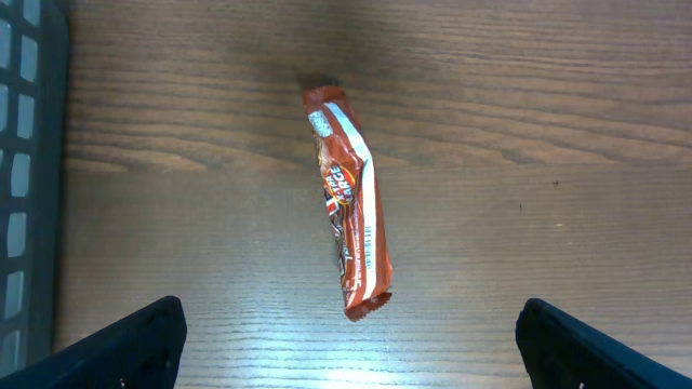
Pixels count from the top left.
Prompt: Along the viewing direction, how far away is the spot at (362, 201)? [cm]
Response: about 25.3 centimeters

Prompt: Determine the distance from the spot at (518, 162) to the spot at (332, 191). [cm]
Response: about 16.1 centimeters

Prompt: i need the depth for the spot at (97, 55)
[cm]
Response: about 26.9 centimeters

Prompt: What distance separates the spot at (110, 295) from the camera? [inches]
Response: about 10.4 inches

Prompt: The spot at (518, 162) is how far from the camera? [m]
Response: about 0.298 meters

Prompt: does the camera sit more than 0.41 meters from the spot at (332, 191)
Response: no

